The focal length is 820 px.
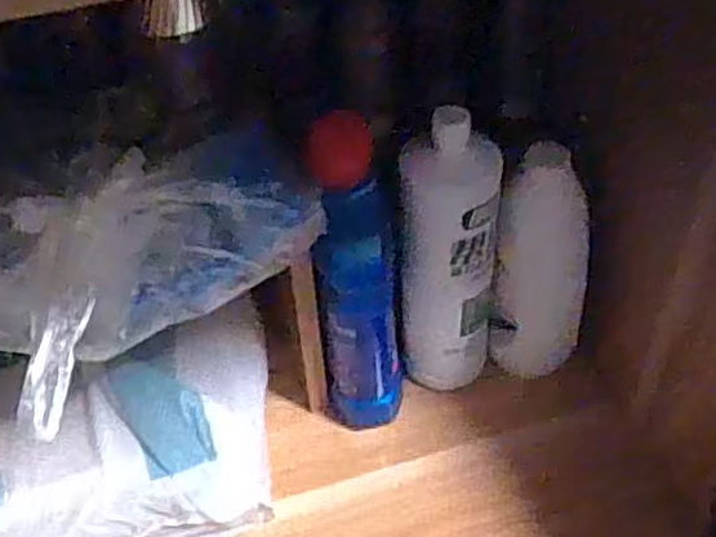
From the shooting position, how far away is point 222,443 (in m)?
0.594

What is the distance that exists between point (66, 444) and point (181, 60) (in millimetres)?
291

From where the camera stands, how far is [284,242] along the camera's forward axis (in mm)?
514

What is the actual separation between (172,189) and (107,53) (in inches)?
4.64

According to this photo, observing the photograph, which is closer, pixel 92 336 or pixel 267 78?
pixel 92 336

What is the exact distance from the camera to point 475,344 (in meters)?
0.704

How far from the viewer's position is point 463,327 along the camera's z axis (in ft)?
2.209

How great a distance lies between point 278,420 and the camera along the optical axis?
720mm

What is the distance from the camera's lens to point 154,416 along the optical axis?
0.599 m

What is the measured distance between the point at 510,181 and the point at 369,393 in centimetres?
21.4

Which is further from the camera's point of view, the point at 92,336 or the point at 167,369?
the point at 167,369

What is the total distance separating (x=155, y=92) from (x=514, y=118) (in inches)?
9.72

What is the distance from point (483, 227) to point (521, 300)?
0.118m

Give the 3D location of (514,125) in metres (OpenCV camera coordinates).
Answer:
(0.110, -0.101, 0.577)

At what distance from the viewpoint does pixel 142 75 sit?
532mm

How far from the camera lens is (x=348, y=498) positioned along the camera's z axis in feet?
2.159

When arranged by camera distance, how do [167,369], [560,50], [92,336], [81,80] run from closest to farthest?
[92,336], [81,80], [560,50], [167,369]

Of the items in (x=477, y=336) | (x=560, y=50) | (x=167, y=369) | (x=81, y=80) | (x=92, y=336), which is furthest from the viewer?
(x=477, y=336)

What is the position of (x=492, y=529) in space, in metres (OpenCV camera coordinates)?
(0.104, 0.202, 0.632)

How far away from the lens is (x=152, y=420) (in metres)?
0.598

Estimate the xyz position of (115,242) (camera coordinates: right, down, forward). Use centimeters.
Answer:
(-13.4, -1.5, 45.1)

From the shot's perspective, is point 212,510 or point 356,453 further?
point 356,453
